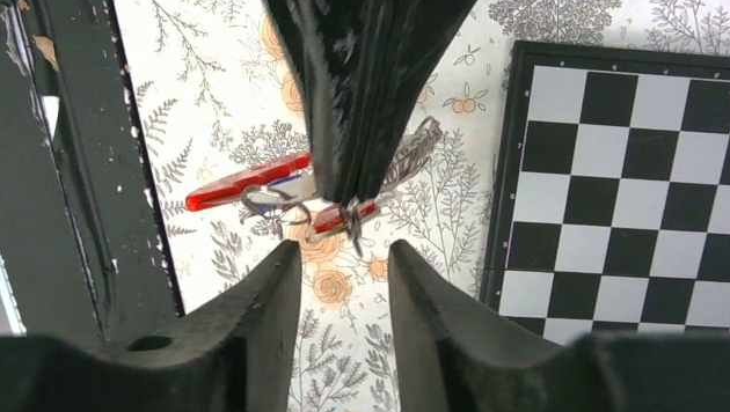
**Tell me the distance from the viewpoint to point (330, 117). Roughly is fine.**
11 cm

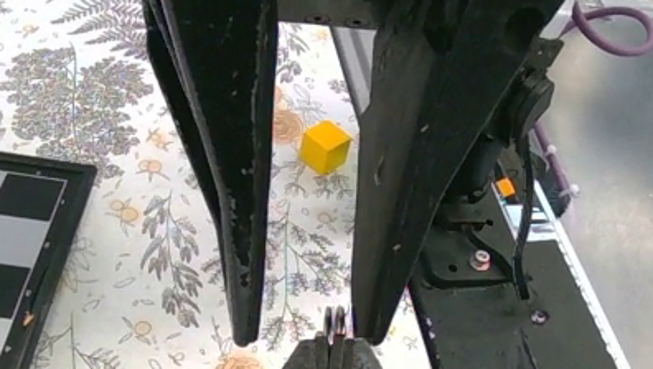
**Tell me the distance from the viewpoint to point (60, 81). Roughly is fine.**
54 cm

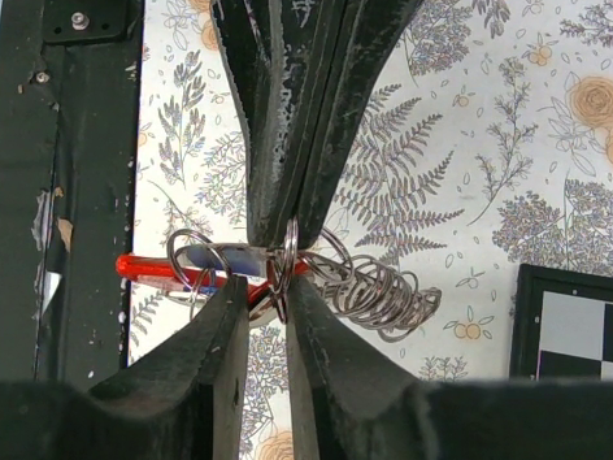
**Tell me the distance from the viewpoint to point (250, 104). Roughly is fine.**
15 cm

